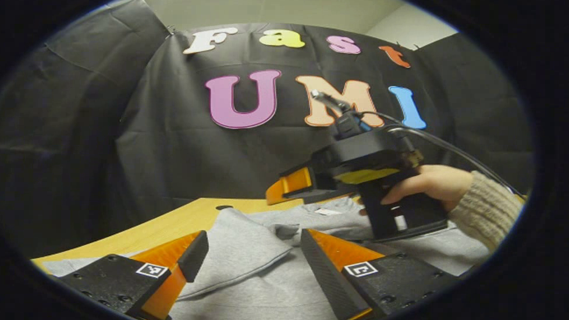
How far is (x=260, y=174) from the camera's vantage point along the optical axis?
2.110ft

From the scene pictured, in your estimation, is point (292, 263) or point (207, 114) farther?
point (207, 114)

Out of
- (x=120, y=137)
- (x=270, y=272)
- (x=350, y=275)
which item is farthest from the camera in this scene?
(x=120, y=137)

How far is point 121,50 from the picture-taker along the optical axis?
1.298 ft

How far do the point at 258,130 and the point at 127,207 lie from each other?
0.68 meters

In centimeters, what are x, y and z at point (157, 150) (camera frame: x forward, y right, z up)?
(60.4, -49.3, 4.3)

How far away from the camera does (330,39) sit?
0.68m

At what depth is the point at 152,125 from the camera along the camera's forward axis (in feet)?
1.97

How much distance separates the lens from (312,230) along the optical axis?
0.14 metres

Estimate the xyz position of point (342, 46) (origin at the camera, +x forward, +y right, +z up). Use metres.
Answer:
(0.681, 0.294, 0.584)

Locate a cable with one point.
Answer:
(450,146)

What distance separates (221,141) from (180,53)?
533mm

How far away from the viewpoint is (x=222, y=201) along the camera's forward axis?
601mm

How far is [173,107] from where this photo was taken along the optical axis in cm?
60.8

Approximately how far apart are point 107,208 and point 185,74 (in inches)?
28.81

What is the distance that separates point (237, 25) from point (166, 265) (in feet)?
3.25

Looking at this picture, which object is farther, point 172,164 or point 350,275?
point 172,164

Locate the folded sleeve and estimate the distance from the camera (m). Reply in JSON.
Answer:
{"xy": [245, 249], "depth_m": 0.205}

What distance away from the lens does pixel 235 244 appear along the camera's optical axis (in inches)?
8.79
